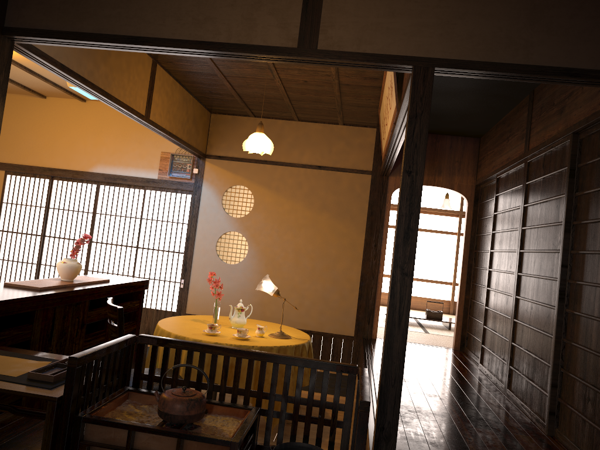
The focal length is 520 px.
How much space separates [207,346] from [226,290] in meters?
4.04

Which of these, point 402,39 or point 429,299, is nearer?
point 402,39

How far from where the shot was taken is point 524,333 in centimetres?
407

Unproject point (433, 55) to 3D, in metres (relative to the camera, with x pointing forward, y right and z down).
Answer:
(2.61, 0.67, -0.77)

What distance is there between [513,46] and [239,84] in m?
3.28

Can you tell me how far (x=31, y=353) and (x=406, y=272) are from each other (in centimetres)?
193

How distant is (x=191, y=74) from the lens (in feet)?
17.1

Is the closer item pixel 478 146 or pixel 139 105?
pixel 139 105

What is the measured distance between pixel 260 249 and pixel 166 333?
2613 mm

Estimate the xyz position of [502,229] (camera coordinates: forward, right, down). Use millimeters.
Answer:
(5024, 1958, 188)

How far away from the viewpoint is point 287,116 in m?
6.48

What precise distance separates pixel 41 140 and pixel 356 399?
6.19 m

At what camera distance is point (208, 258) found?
21.7 feet

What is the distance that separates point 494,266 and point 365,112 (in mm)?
2169

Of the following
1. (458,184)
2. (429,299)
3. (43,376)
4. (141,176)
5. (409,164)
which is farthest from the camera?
(429,299)

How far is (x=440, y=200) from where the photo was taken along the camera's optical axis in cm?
1480

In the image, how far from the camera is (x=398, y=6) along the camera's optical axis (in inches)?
104

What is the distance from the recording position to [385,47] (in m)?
2.64

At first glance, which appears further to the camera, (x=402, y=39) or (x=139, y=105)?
(x=139, y=105)

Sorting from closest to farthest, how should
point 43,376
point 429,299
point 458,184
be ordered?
point 43,376
point 458,184
point 429,299

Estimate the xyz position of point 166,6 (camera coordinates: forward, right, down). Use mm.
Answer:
(2786, -718, -1093)

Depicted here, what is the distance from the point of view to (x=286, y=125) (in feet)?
21.8

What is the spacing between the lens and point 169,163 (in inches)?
267
